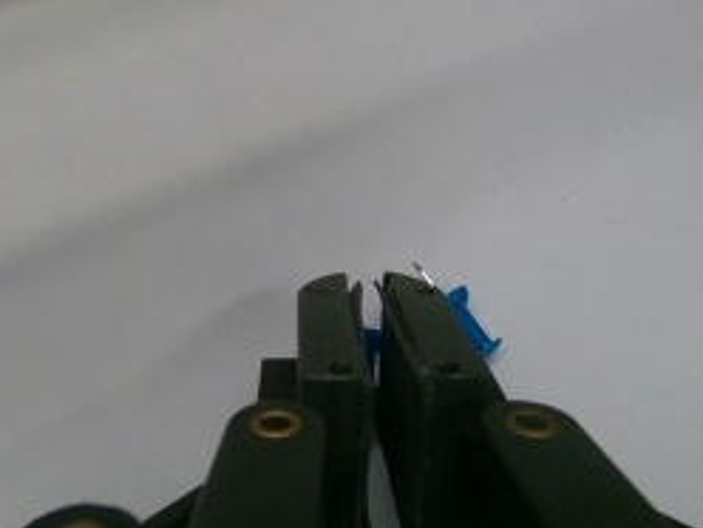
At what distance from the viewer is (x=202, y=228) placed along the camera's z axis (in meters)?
0.127

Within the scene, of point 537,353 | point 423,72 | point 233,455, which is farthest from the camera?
point 423,72

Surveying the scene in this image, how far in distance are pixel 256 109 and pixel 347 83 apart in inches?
0.96

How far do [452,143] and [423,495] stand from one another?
0.309ft

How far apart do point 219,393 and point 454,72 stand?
10.4cm

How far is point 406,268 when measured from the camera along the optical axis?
127 mm

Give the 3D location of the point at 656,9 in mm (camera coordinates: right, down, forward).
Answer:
(88, -74, 189)

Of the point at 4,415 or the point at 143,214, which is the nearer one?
the point at 4,415

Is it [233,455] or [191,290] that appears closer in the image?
[233,455]

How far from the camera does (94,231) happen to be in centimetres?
12.3

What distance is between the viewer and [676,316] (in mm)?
129

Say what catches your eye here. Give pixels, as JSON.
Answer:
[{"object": "blue pin", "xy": [471, 325]}]

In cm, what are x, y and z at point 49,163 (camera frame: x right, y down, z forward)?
(-6.7, -2.2, 13.2)

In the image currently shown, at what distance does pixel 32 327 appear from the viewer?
0.109 m

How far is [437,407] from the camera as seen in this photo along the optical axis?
0.074m

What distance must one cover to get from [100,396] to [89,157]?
5.7 cm

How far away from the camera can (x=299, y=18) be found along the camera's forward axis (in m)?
0.169

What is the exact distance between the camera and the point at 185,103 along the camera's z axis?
146mm
